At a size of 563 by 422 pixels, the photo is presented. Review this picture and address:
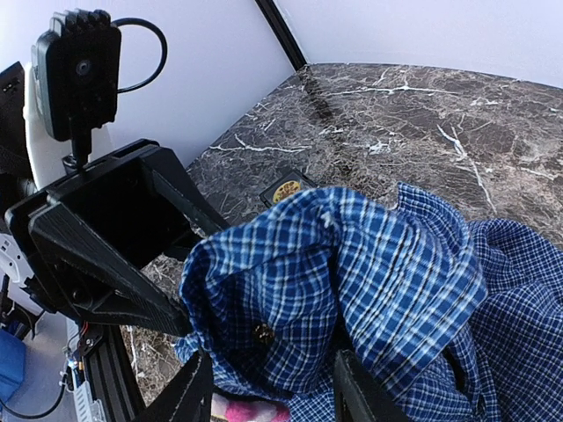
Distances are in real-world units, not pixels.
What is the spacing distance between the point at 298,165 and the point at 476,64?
361 millimetres

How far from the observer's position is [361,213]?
0.094 m

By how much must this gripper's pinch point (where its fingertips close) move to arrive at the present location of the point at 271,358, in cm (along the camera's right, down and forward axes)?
(-0.1, 0.4, 1.2)

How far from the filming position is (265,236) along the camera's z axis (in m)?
0.093

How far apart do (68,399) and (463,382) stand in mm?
554

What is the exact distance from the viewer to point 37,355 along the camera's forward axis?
489mm

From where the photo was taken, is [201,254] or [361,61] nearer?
[201,254]

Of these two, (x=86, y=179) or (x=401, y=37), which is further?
(x=401, y=37)

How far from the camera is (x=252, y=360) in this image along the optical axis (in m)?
0.108

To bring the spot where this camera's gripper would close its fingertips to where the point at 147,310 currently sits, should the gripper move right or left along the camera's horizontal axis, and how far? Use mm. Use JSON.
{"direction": "left", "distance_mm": 50}

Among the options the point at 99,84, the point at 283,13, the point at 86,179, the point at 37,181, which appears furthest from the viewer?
the point at 283,13

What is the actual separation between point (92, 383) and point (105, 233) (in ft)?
1.271

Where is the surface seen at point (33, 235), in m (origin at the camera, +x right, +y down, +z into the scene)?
(-0.104, 0.010, 0.102)

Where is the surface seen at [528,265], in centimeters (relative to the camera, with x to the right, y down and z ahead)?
(21.6, 4.5, 19.0)

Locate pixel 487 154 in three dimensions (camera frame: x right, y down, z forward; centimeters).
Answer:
(25.8, -6.9, 29.5)

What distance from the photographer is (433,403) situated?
10.1 centimetres

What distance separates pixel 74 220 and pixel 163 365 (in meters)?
0.297

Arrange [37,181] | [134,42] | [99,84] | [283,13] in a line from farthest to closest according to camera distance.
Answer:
[283,13] → [134,42] → [37,181] → [99,84]

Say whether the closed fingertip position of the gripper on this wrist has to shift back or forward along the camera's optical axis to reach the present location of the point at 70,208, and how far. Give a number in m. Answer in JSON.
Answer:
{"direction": "forward", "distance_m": 0.019}

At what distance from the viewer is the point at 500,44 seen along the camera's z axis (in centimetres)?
32.7

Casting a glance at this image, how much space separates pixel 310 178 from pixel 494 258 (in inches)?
10.85

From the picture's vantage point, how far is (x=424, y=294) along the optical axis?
0.088m

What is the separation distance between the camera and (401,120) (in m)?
0.410

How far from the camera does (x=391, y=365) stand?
0.294 feet

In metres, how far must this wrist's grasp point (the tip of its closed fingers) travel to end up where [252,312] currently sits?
0.020

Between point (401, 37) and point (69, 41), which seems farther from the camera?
point (401, 37)

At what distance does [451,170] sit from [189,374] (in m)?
0.347
